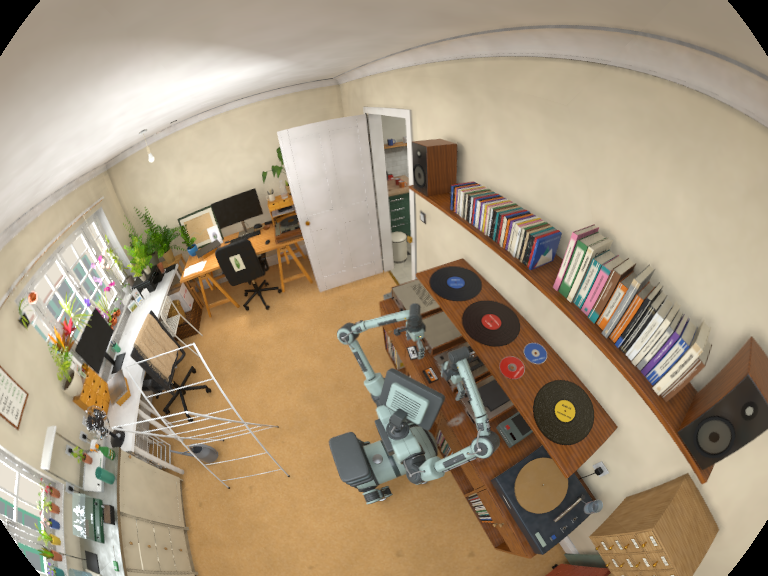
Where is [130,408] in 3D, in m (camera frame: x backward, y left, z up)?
(-1.386, 2.126, -1.011)

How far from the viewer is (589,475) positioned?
0.852 m

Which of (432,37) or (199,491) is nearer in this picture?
(432,37)

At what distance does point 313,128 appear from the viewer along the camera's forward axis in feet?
7.161

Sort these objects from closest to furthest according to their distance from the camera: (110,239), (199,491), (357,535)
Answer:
(357,535) → (199,491) → (110,239)

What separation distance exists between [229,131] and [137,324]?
2.560m

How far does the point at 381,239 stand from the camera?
3273 mm

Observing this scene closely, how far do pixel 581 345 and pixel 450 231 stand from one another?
1.069 metres

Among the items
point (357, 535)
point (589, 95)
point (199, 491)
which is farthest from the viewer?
point (199, 491)

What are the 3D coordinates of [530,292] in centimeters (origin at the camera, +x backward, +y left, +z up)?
(-114.6, -69.1, -2.1)

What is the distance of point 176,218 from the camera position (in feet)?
9.539

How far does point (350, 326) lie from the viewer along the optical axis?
1205mm

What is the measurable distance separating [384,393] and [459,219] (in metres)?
0.834

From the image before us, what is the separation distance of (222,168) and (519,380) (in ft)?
12.397

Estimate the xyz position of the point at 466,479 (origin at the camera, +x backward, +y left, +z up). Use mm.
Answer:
(-1538, -592, -1374)

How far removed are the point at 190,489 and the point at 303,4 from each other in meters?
3.176

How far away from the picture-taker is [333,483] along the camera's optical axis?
5.581 feet

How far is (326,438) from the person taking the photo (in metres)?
2.002

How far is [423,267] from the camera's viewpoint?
90.87 inches

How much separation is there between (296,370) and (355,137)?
7.906 ft

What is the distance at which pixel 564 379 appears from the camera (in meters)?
0.949

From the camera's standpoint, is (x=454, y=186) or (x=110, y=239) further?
(x=110, y=239)

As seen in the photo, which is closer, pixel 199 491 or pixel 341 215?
pixel 199 491
